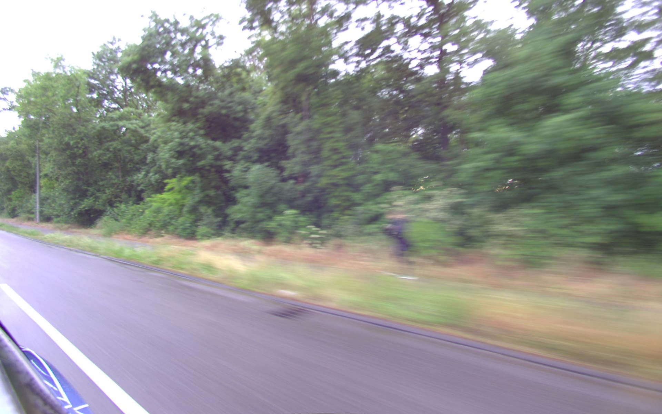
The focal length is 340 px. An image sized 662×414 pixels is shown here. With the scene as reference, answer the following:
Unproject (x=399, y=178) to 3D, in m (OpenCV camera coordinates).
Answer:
(3.48, -1.26, 16.38)

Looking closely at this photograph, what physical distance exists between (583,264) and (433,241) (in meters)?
3.37

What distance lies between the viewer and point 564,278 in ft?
24.9

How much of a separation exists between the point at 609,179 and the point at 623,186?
0.46 metres

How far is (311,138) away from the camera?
16660 millimetres

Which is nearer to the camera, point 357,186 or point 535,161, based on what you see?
point 535,161

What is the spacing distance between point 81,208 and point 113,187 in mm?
3292

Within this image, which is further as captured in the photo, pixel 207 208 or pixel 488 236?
pixel 207 208

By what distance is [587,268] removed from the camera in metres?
7.96

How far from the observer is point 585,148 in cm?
957

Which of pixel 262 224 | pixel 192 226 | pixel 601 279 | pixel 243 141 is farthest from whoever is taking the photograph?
pixel 243 141

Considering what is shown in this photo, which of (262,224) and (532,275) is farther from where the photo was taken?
(262,224)

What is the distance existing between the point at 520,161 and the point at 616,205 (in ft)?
7.74

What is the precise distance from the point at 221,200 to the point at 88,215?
1908 centimetres

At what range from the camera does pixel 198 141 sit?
20452 millimetres

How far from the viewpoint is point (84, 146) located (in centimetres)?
3294

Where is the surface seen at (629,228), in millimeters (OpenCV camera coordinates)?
(7411, 545, 8391)

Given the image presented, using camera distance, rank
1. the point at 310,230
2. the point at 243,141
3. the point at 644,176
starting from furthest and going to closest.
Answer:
the point at 243,141, the point at 310,230, the point at 644,176

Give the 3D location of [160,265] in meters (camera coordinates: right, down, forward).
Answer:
(-4.93, 1.72, 10.27)

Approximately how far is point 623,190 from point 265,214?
13.1m

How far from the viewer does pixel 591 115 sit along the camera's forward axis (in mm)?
9293

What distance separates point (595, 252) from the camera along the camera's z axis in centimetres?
766

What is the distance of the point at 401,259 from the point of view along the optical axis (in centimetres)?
900
